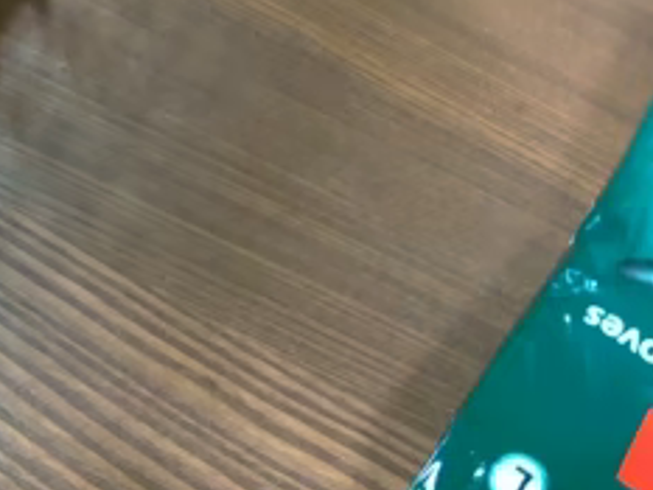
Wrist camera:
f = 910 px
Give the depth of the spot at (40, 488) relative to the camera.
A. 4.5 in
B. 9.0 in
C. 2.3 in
B.
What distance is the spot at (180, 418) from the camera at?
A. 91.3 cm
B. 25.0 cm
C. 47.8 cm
B.
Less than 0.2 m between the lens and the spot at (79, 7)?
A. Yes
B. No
B.
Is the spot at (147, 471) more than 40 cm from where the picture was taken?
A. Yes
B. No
B.
